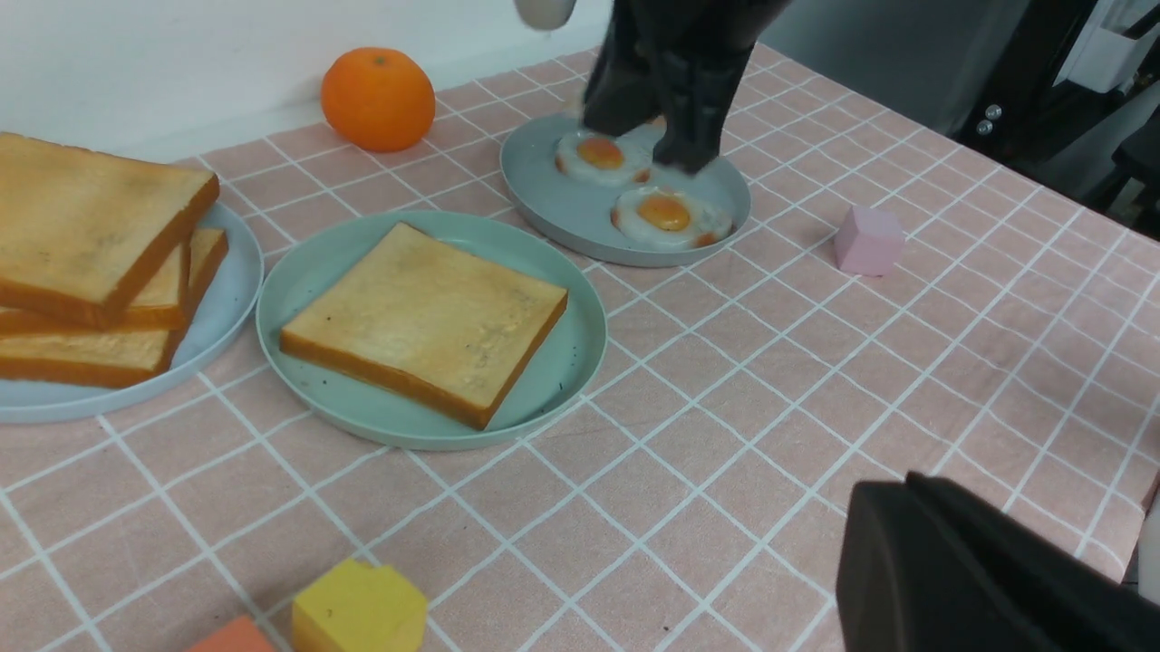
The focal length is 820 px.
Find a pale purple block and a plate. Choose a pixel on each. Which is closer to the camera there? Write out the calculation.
Pale purple block: pixel (867, 241), depth ≈ 57.1 cm
Plate: pixel (364, 410), depth ≈ 40.5 cm
Comparison: 40.5 < 57.1
Closer to the camera: plate
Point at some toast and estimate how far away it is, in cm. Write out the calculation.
Location: (429, 324)
Edges: (335, 284), (527, 363)
Size in the image = √((527 - 335)² + (363 - 284)²) = 208 px
True size ≈ 11.5 cm
Depth = focal length · true size / size in the image = 820 · 11.5 / 208 = 45.3 cm
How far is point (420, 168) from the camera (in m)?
0.591
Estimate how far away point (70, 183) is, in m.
0.425
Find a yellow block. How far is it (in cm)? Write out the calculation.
Location: (360, 609)
Edges: (293, 605), (427, 605)
Size in the image = 427 - 293 = 134 px
True size ≈ 4.8 cm
Depth = focal length · true size / size in the image = 820 · 4.8 / 134 = 29.4 cm
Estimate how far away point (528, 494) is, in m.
0.391
